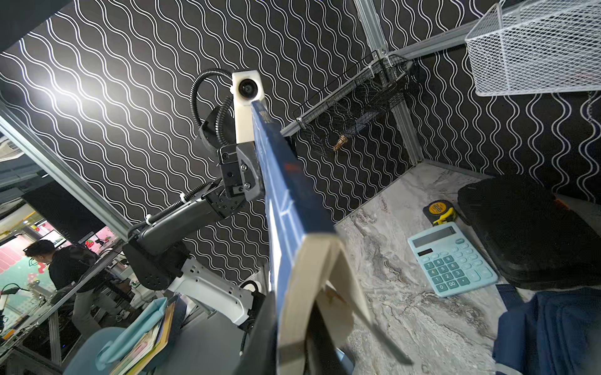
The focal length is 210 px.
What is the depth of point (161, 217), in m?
0.413
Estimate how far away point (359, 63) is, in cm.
76.1
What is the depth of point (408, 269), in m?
0.549
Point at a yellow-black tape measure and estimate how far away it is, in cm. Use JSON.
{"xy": [439, 211], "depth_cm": 59.2}
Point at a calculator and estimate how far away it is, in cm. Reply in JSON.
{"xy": [458, 271], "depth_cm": 46.7}
